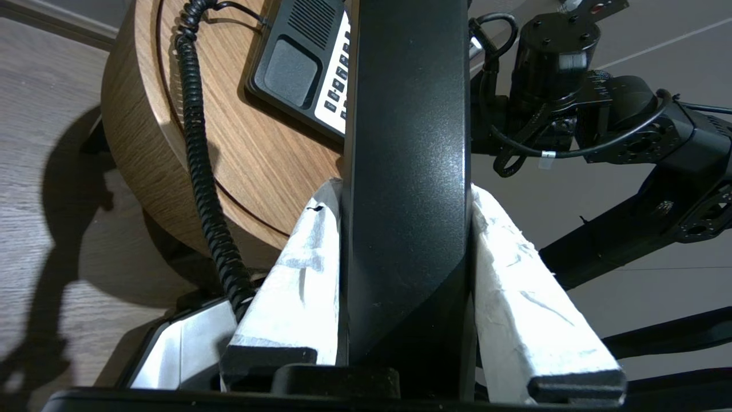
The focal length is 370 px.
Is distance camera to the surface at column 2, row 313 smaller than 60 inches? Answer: yes
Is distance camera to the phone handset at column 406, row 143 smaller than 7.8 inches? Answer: yes
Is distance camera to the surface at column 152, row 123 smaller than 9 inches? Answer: no
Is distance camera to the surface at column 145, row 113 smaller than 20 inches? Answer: yes
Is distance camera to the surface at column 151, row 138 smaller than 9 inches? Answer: no
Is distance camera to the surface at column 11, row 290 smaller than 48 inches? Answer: yes
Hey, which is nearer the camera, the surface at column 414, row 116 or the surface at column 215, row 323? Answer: surface at column 414, row 116
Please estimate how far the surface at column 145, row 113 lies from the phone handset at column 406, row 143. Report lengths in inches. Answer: 11.1
